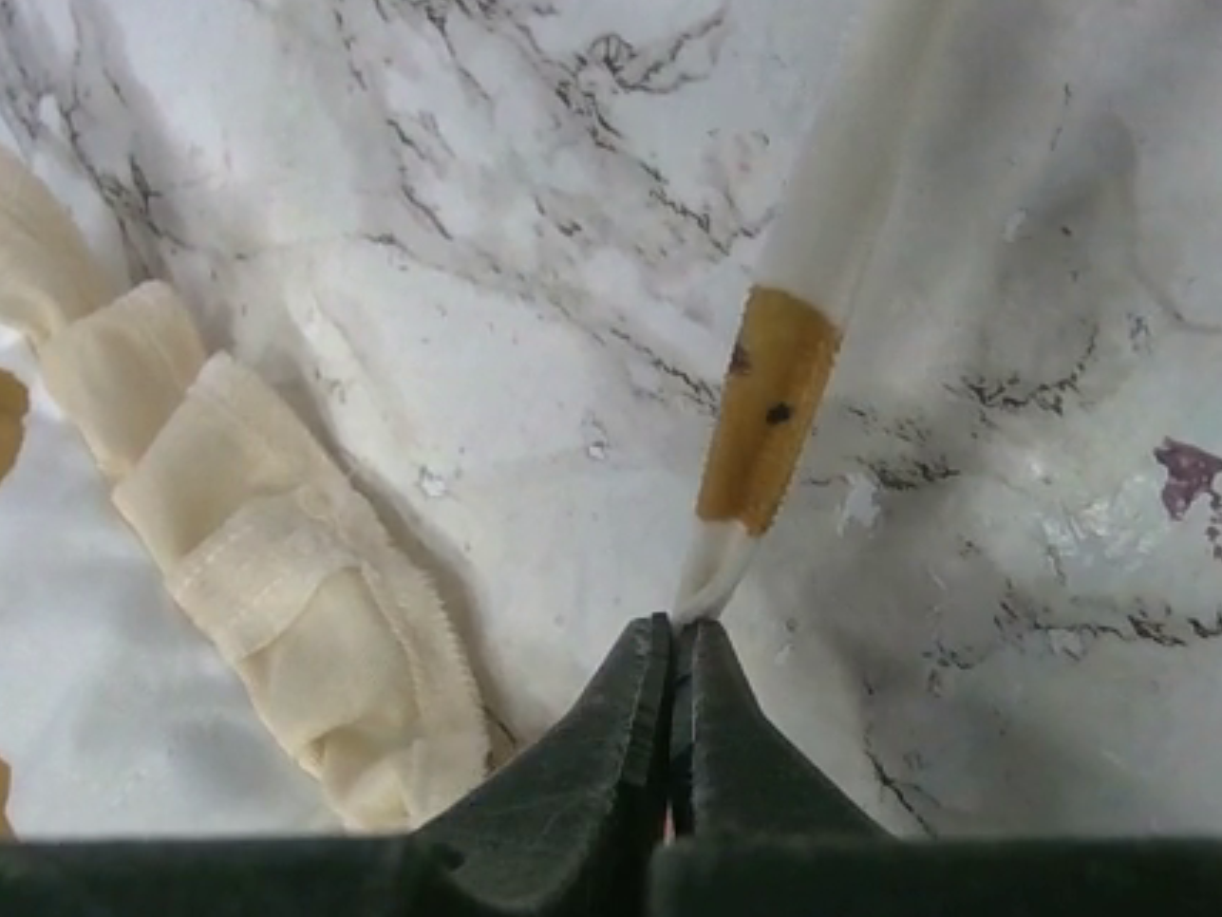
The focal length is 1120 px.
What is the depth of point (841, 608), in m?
0.166
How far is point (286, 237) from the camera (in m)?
0.241
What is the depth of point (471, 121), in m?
0.204
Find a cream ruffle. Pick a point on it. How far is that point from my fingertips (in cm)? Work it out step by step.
Where the fingertips would meet: pixel (685, 647), depth ≈ 14.9 cm
Cream ruffle: pixel (274, 556), depth ≈ 21.3 cm
Forward = object depth − fingertip depth = 21.3 − 14.9 = 6.4 cm
Right of the fingertips ≈ -8.1 cm
Down from the fingertips ≈ -0.9 cm
Distance = √(forward² + right² + down²) = √(6.4² + (-8.1)² + (-0.9)²) = 10.4 cm
